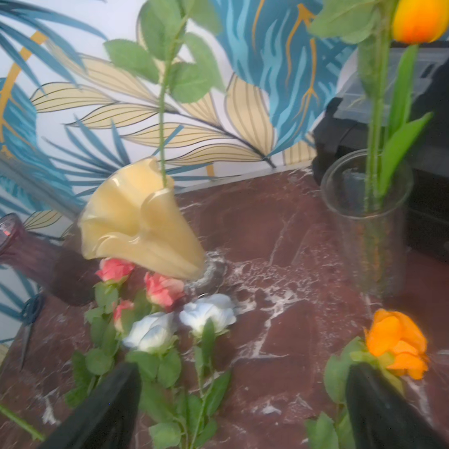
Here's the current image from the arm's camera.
How far in front of the tool tip does the cream-yellow vase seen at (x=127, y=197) sit along the tool axis, ignoring sideways offset? Answer: 331 millimetres.
Gripper needs to go left or right to reach the white rose seen at (x=152, y=331)? Answer: Left.
Would you need to slide right to line up with the cream-yellow vase? Return a boolean. Answer: False
What's the depth of the white rose seen at (x=152, y=331) in this frame? Answer: 449 millimetres.
